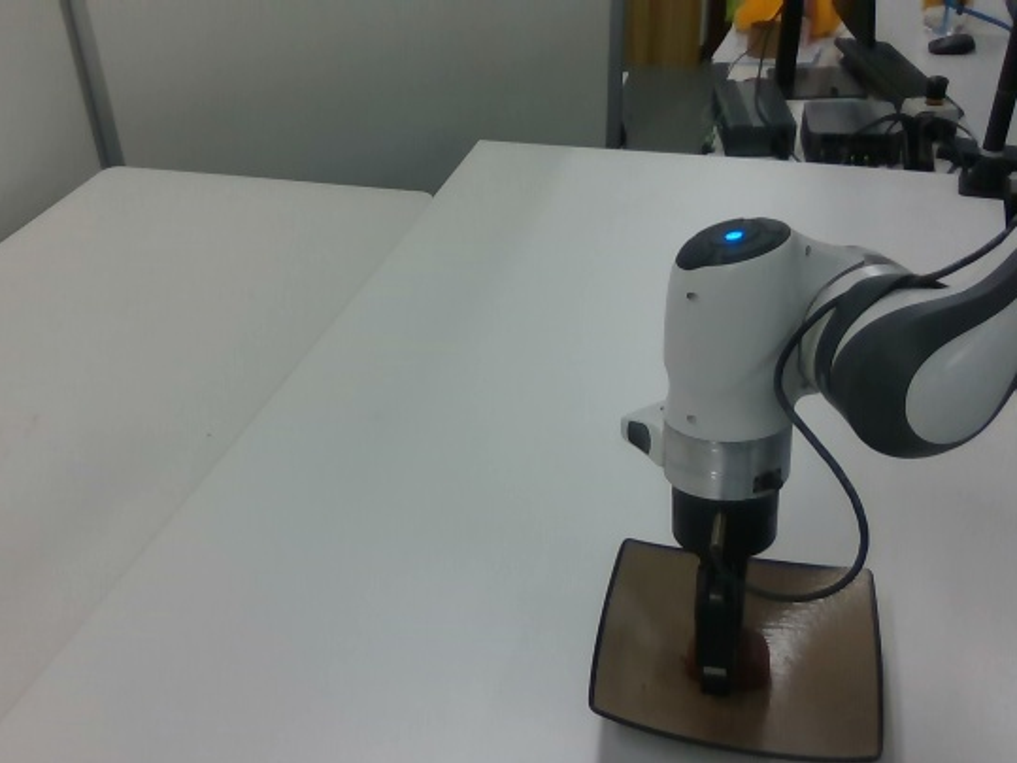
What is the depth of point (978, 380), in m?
0.671
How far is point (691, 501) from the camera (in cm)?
81.9
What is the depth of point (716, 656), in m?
0.832
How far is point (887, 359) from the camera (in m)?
0.678
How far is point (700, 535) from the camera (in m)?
0.821
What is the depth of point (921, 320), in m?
0.673
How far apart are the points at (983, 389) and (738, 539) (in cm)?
19.9
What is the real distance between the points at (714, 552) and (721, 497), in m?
0.051
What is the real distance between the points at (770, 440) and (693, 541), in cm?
9.9
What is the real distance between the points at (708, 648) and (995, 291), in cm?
31.9
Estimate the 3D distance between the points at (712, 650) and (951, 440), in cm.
23.9
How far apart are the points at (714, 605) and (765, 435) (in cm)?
12.7
